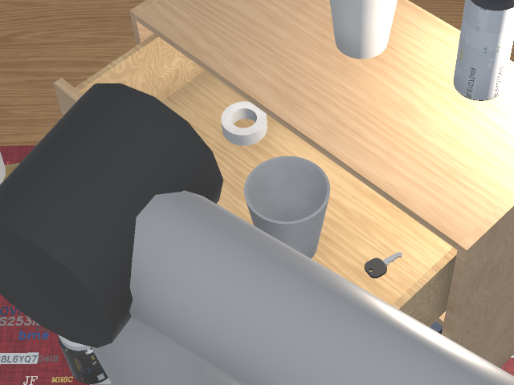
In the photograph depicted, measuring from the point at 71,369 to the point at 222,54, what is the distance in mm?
496

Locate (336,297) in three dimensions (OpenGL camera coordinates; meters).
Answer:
(0.042, -0.056, -0.533)

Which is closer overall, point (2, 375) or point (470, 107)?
point (470, 107)

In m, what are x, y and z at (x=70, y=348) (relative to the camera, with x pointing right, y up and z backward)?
(-0.240, -0.200, -1.293)

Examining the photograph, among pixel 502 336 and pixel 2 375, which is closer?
pixel 502 336

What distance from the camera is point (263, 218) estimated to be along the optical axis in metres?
1.029

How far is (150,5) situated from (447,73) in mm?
354

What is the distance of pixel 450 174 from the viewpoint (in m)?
1.002

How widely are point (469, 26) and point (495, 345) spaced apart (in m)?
0.451

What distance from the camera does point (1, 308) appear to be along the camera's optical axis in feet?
4.754

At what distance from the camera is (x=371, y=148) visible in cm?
102.8

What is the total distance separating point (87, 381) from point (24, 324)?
0.144m

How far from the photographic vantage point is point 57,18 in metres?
3.078

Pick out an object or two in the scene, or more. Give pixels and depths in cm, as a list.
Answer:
- cup [289, 200]: 112.1 cm
- key [380, 265]: 110.2 cm

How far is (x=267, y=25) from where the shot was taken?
1.148 meters

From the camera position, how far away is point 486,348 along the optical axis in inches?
48.33

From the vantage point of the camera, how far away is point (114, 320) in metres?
0.538

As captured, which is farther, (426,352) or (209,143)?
(209,143)
